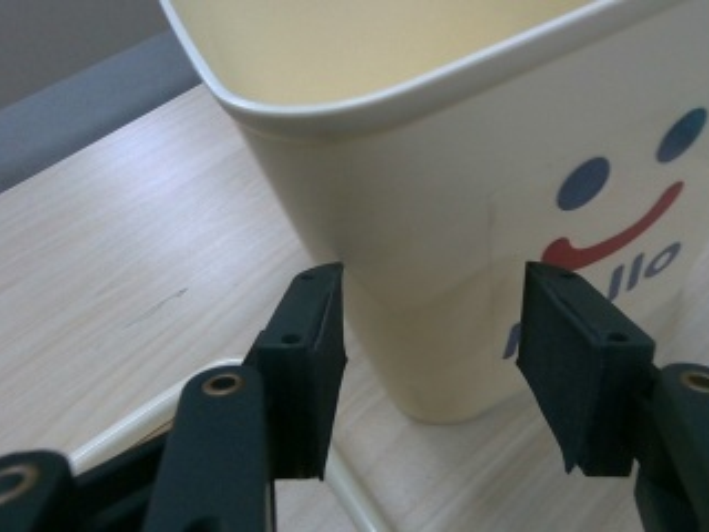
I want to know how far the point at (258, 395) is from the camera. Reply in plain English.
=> The point at (258, 395) has a depth from the camera of 2.6in.
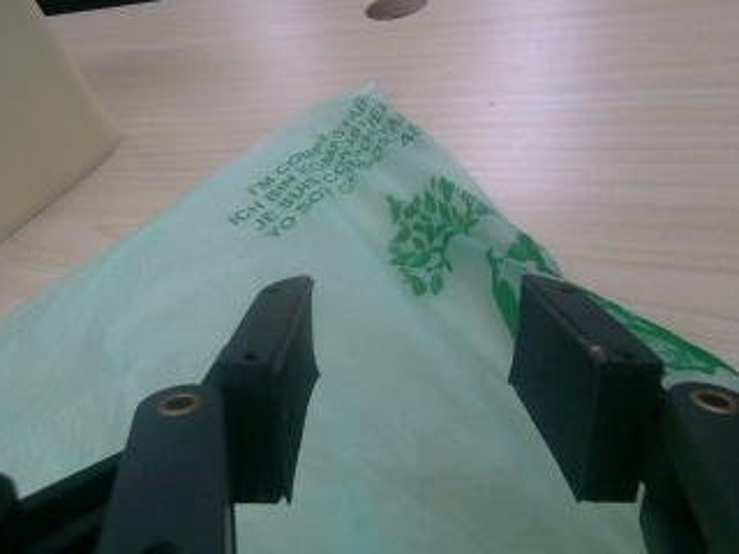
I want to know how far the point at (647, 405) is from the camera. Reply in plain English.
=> The point at (647, 405) has a depth from the camera of 2.8in.
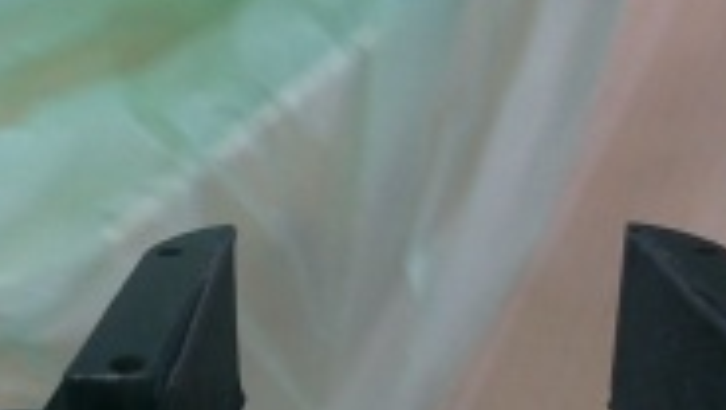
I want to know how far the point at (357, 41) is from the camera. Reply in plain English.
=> The point at (357, 41) has a depth from the camera of 6.9in.
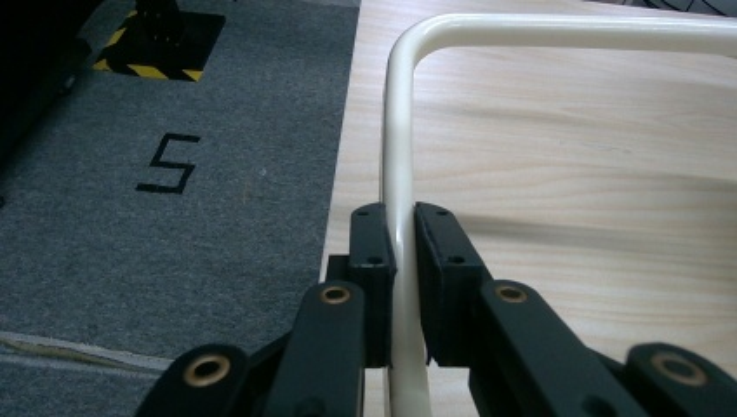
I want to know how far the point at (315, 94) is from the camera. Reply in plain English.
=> The point at (315, 94) has a depth from the camera of 46.5in.
